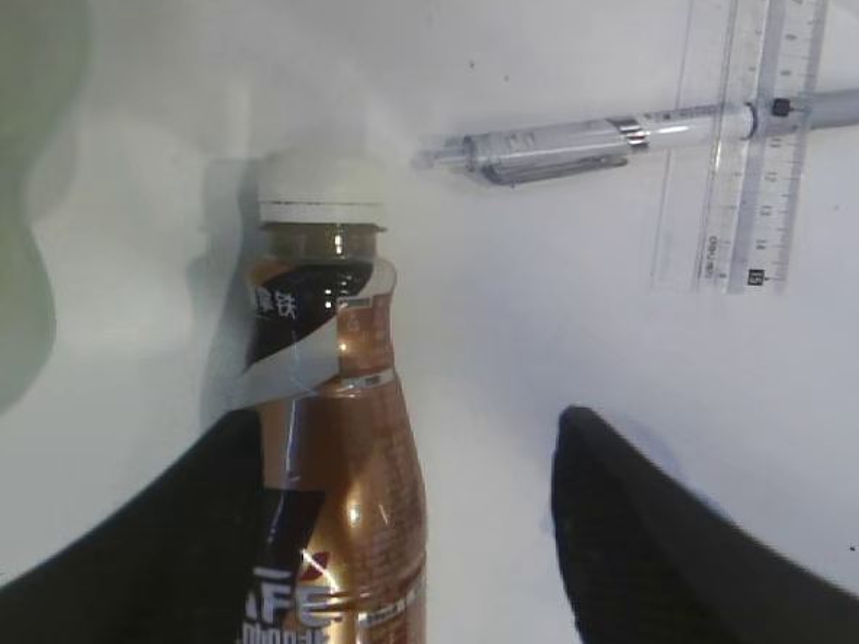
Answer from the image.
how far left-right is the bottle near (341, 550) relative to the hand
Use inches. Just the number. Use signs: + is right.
-0.6

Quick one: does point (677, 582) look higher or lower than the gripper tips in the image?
lower

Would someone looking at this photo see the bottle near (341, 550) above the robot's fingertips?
no

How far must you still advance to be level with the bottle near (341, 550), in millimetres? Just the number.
29

